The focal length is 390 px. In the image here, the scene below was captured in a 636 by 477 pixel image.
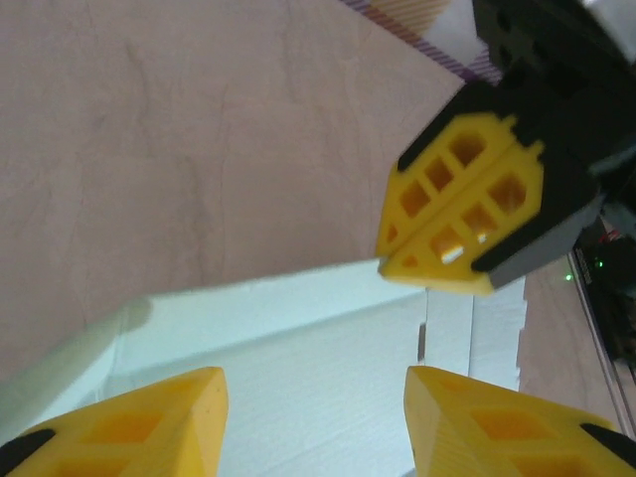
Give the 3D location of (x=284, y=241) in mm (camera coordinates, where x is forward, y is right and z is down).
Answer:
(249, -18, 1)

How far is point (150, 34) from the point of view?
27.8 cm

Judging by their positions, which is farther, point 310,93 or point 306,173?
point 310,93

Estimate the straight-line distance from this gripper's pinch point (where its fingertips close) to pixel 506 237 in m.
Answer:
0.07

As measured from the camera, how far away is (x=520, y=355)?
1.005 feet

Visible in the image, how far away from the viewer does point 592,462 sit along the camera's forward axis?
0.178 feet

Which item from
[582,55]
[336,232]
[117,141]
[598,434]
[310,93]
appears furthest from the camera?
[310,93]

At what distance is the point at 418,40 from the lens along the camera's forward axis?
0.55 m

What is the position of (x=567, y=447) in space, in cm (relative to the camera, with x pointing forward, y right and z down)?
(5.7, 3.8, 3.1)

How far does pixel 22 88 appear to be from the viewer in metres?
0.21

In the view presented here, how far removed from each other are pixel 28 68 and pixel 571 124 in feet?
0.88

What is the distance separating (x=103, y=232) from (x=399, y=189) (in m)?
0.15

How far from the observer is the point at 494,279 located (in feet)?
0.39

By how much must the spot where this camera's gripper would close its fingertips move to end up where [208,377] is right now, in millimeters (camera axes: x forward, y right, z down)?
(-10, -23, -6)

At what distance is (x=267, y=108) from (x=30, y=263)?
0.19 meters

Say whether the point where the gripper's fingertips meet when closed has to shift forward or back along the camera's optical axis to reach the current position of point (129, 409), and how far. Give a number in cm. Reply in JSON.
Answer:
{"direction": "back", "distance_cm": 2.2}

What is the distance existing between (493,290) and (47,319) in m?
0.18

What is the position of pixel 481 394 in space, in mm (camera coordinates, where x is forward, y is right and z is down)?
(74, 32, 29)

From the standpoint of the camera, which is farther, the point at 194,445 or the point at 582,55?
the point at 582,55

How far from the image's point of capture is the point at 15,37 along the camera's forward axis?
0.23 m

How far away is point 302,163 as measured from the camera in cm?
29.1

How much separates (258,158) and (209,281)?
101 millimetres

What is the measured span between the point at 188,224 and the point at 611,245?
43.2cm

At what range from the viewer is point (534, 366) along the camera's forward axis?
308 millimetres

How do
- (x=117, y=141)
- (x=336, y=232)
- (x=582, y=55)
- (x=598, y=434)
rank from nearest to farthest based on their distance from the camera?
(x=598, y=434) → (x=582, y=55) → (x=117, y=141) → (x=336, y=232)

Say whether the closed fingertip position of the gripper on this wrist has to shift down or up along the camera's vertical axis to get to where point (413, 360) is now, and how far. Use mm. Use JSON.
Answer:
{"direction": "down", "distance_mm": 24}

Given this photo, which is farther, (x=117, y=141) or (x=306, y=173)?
(x=306, y=173)
